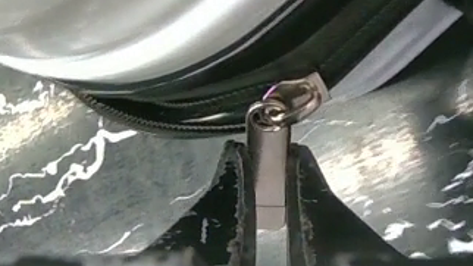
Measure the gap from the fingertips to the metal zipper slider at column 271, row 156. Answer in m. 0.022 meters.
